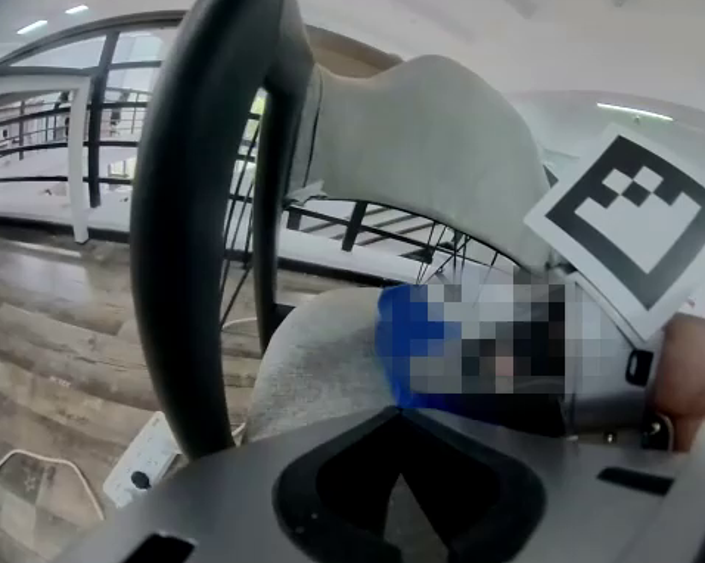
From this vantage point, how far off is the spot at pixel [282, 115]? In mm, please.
~113 mm
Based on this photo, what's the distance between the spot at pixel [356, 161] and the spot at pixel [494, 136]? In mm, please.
~258 mm
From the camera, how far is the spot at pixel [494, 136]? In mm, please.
~293 mm
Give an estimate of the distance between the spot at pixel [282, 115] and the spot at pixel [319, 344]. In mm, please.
~155 mm
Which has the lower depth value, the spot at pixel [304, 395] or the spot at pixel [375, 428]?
The spot at pixel [375, 428]
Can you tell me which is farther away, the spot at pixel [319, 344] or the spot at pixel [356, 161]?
The spot at pixel [356, 161]
